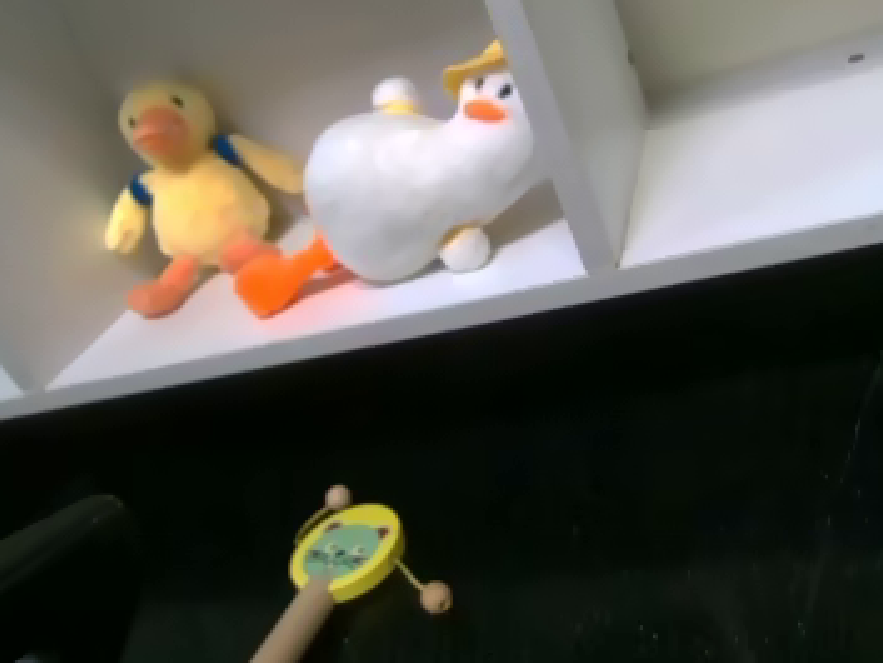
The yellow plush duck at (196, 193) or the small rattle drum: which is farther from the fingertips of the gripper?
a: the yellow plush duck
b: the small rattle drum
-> a
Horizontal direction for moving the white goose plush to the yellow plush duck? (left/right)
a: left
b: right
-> a
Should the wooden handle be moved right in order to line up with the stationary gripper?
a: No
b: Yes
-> b
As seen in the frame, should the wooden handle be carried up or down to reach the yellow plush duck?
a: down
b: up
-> b
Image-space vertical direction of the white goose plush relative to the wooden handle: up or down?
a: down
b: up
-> b
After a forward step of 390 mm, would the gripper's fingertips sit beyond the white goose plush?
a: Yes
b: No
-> a
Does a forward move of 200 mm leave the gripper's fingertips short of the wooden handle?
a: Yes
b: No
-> b
